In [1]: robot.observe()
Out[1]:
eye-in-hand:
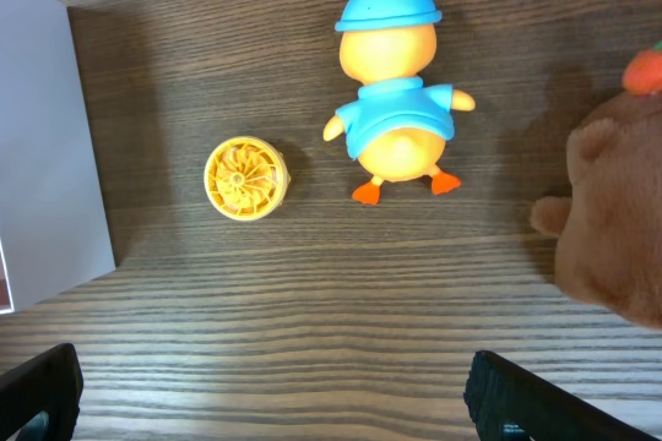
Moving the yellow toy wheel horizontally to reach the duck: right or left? right
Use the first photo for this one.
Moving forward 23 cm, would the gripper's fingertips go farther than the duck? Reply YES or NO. YES.
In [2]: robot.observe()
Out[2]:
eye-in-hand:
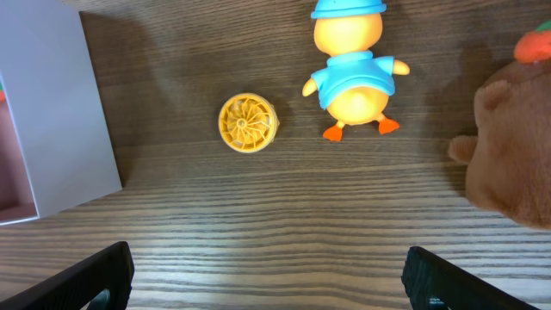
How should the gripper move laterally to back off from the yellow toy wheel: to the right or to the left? right
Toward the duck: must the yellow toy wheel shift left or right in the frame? right
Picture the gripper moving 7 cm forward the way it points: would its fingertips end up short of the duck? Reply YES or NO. YES.
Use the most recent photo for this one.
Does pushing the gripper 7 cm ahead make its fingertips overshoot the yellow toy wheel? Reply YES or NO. NO.
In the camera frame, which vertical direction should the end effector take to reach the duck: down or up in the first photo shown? up
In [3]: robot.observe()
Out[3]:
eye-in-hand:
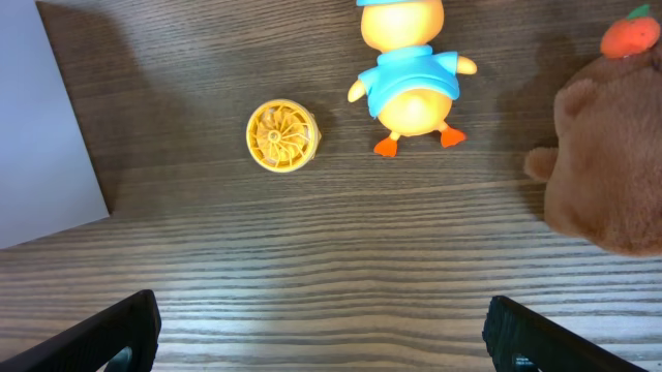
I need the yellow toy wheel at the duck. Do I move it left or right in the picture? right
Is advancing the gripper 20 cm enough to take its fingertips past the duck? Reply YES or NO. YES.
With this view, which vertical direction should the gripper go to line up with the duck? up
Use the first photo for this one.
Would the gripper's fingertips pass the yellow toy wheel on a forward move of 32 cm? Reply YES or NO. YES.
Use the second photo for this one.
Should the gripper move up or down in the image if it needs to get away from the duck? down
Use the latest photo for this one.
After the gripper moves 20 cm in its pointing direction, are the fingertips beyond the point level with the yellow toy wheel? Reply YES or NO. YES.
